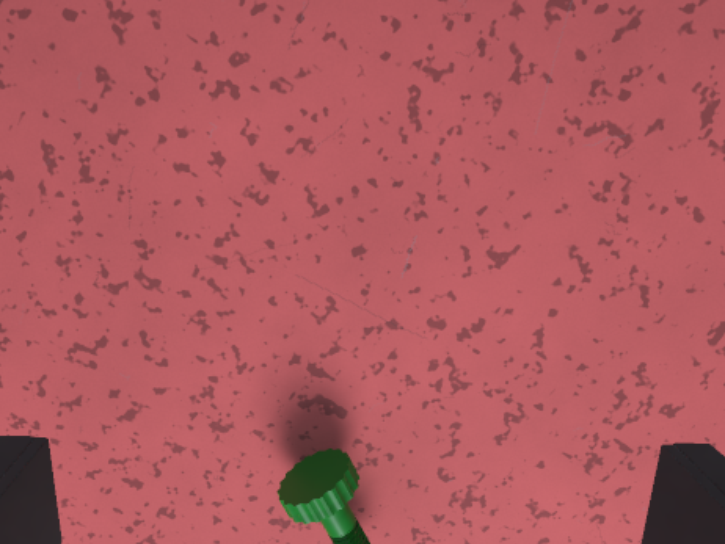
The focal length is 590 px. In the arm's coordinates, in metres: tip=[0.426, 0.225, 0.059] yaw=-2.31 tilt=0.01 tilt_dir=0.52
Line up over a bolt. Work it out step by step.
Bolt: pixel (324, 496)
Going straight down, the gripper lands at: (343, 308)
Error right in the picture ≈ -0.006 m
Error up in the picture ≈ -0.057 m
Picture right, in the arm's axes = (cos(yaw), sin(yaw)) = (cos(-2.31), sin(-2.31)) = (-0.674, -0.739)
Picture up, in the arm's axes = (-sin(yaw), cos(yaw)) = (0.739, -0.674)
Move = error right × picture right + error up × picture up = -0.006 × (-0.674, -0.739) + (-0.057) × (0.739, -0.674) = (-0.038, 0.043) m
Target = tip + move = (0.426, 0.225) + (-0.038, 0.043) = (0.388, 0.268) m
Length of the move = √((-0.038)² + 0.043²) = 0.057 m
Already lined up (within 0.02 m)? 0.057 ≥ 0.02, so no
